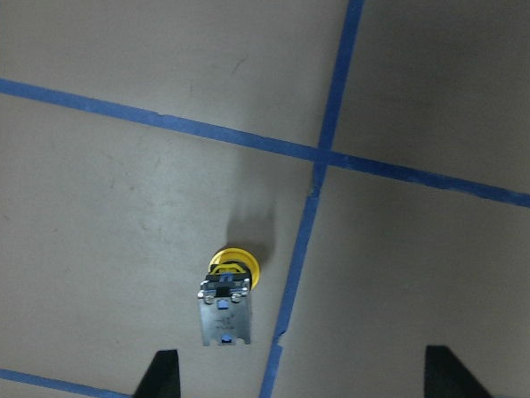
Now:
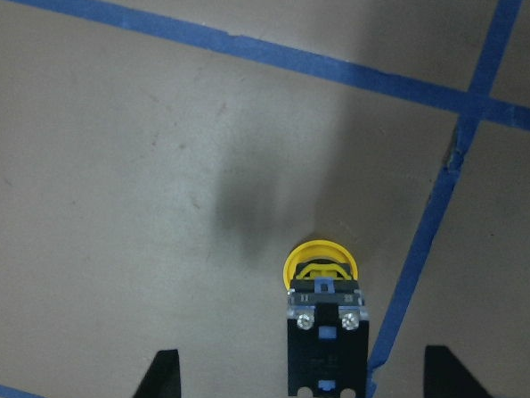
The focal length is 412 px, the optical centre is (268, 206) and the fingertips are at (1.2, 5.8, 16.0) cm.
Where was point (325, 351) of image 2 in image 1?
[223, 316]
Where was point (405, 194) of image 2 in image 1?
[286, 215]
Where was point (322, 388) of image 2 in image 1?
[224, 339]
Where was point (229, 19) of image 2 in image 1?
[158, 105]
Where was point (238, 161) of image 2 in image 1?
[171, 197]
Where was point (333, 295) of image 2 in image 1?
[229, 282]
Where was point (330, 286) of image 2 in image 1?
[229, 277]
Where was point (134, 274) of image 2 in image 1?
[103, 279]
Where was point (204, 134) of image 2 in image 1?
[147, 179]
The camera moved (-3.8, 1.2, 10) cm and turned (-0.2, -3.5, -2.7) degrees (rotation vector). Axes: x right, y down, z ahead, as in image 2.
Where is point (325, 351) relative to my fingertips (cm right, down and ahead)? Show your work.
In image 1: (223, 316)
Lens distortion: small
Without the rotation = (223, 316) rotated by (0.2, 3.5, 2.7) degrees = (243, 312)
Parallax in x = 243 - 325 = -82 px
Pixels from centre = 243 - 268 = -25 px
Depth = (focal length · move right - pixels from centre · move ahead) / parallax = (412 · (-3.8) - (-25) · 10) / (-82) = (-1565.6 - (-250)) / (-82) = -1315.6 / (-82) = 16.0 cm
Right of the camera = (x - centre x) · depth / focal length = (325 - 268) · 16.0 / 412 = 2.2 cm
Down from the camera = (y - centre y) · depth / focal length = (351 - 206) · 16.0 / 412 = 5.6 cm
Offset = (right, down, depth) - fingertips = (2.2, 5.6, 16.0) - (1.2, 5.8, 16.0) = (1.0, -0.2, 0.0) cm
Between the fingers? yes
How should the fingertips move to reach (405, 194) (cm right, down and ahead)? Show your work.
In image 1: (286, 215)
Lens distortion: small
Without the rotation = (286, 215) rotated by (0.2, 3.5, 2.7) degrees = (311, 215)
Parallax in x = 311 - 405 = -94 px
Pixels from centre = 311 - 268 = 43 px
Depth = (focal length · move right - pixels from centre · move ahead) / parallax = (412 · (-3.8) - 43 · 10) / (-94) = (-1565.6 - 430) / (-94) = -1995.6 / (-94) = 21.2 cm
Right of the camera = (x - centre x) · depth / focal length = (405 - 268) · 21.2 / 412 = 7.0 cm
Down from the camera = (y - centre y) · depth / focal length = (194 - 206) · 21.2 / 412 = -0.6 cm
Offset = (right, down, depth) - fingertips = (7.0, -0.6, 21.2) - (1.2, 5.8, 16.0) = (5.8, -6.4, 5.2) cm
Between the fingers? no
